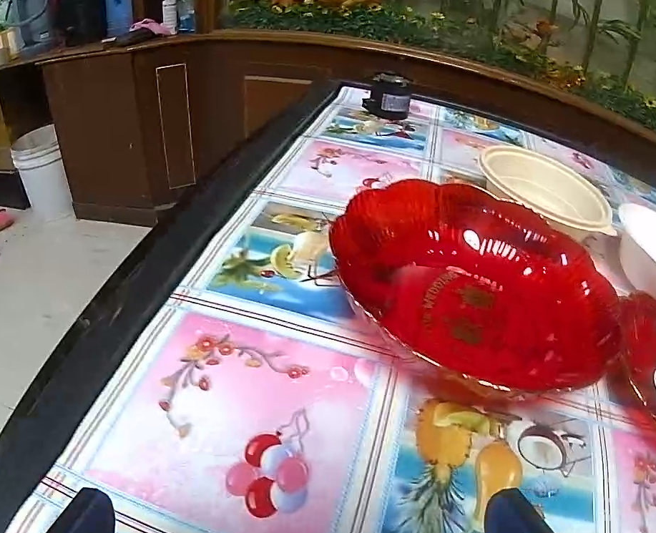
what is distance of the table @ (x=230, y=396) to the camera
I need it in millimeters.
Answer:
224 millimeters
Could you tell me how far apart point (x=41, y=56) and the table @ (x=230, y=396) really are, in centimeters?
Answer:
163.1 centimeters
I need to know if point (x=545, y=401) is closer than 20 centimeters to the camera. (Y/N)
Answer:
N
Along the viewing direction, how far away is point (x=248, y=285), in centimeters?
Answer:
29.6 centimeters
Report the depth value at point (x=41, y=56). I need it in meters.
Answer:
1.216 meters
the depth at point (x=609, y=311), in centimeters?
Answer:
25.2 centimeters
